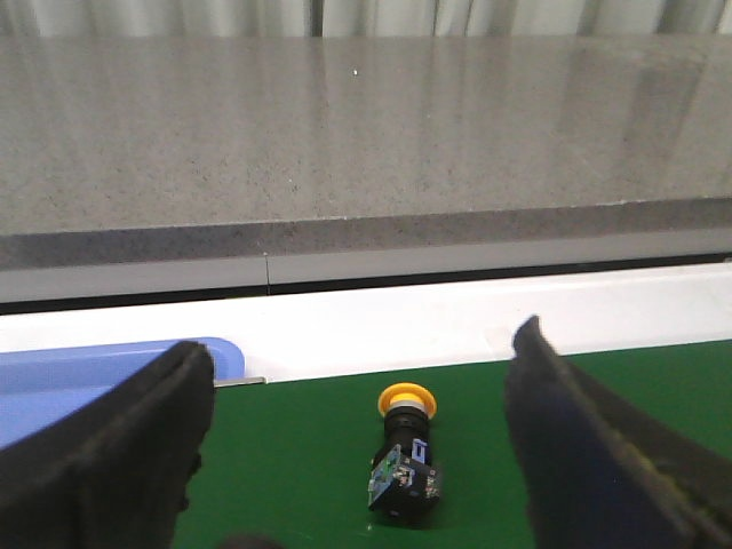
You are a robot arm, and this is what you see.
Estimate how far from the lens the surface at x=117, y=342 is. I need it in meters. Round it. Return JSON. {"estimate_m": 0.54}
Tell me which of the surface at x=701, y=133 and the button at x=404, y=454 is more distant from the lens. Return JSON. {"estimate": "surface at x=701, y=133"}
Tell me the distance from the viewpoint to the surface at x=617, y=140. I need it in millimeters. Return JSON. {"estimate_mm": 718}
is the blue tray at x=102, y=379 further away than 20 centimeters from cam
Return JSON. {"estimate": true}
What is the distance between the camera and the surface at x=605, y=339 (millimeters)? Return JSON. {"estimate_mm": 557}
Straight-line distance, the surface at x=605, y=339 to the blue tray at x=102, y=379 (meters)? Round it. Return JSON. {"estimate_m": 0.47}
